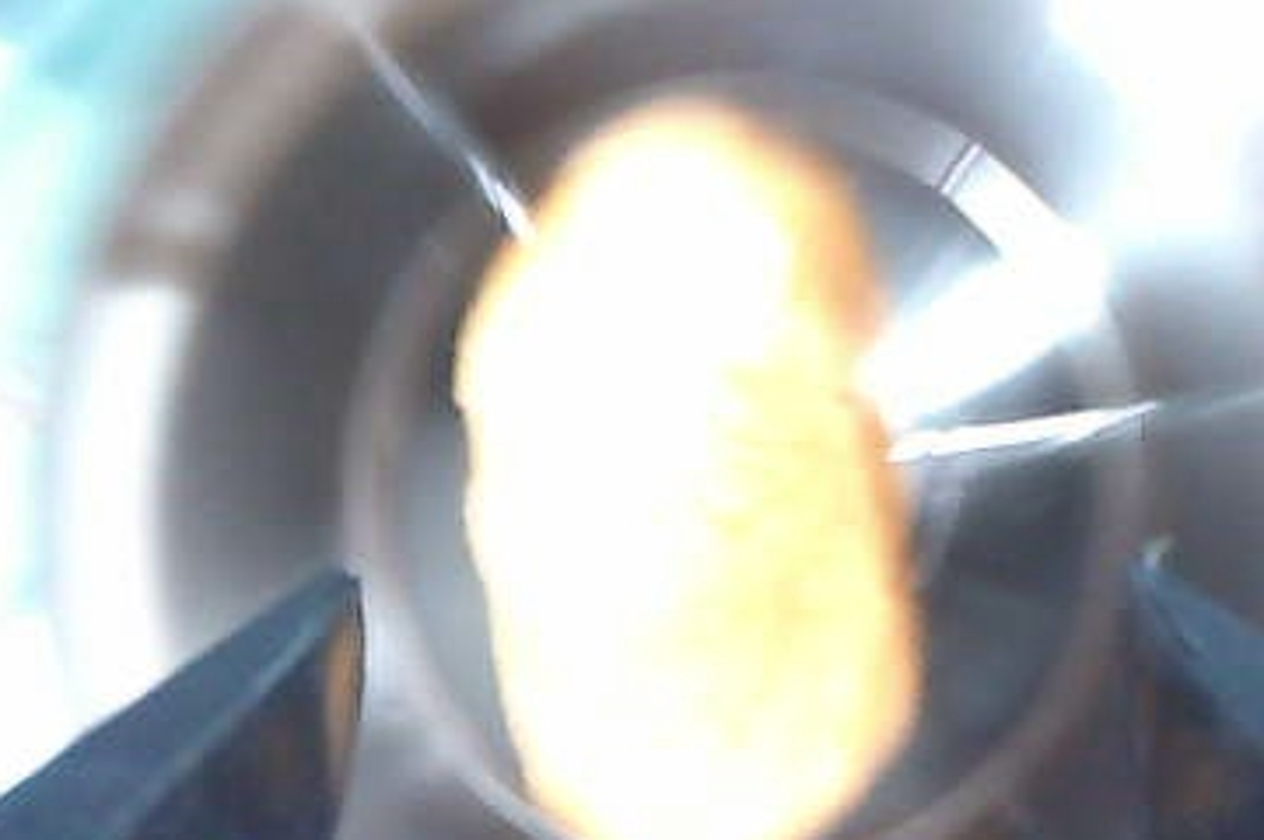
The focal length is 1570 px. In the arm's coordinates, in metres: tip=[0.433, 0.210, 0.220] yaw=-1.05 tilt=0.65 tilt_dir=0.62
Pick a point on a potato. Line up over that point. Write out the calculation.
Potato: pixel (684, 491)
Where the gripper would land: (775, 639)
Gap right in the picture ≈ -0.010 m
Gap up in the picture ≈ 0.015 m
Picture right, in the arm's axes = (cos(yaw), sin(yaw)) = (cos(-1.05), sin(-1.05)) = (0.498, -0.867)
Picture up, in the arm's axes = (-sin(yaw), cos(yaw)) = (0.867, 0.498)
Move = gap right * picture right + gap up * picture up = -0.010 * (0.498, -0.867) + 0.015 * (0.867, 0.498) = (0.008, 0.016) m
Goal = tip + move = (0.433, 0.210) + (0.008, 0.016) = (0.441, 0.226) m
Distance to move = sqrt(0.008^2 + 0.016^2) = 0.018 m
Lined up already (within 0.02 m)? 0.018 < 0.02, so yes
